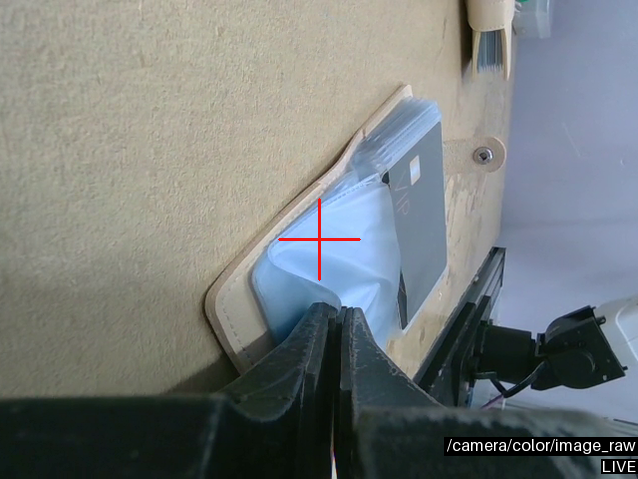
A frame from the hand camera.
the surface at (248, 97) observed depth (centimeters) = 11.5
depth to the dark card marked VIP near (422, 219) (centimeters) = 19.8
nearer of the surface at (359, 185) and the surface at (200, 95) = surface at (200, 95)
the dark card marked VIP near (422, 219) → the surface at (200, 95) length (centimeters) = 12.6
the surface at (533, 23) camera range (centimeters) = 51.4
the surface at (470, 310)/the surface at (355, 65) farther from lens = surface at (470, 310)
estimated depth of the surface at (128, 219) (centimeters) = 8.8
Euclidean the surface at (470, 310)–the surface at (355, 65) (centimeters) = 37.6
